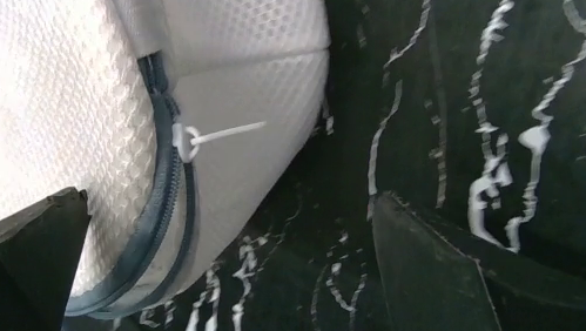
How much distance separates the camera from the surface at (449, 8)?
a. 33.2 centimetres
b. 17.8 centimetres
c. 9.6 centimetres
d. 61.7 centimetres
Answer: b
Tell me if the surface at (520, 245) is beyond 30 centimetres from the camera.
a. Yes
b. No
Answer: b
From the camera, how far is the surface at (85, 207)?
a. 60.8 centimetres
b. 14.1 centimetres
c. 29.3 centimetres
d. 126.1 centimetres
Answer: b
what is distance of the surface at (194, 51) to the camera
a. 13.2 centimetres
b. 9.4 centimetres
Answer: a
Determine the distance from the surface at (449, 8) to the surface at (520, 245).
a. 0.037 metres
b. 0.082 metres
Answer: b
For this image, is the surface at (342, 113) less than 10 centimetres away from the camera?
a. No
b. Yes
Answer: a
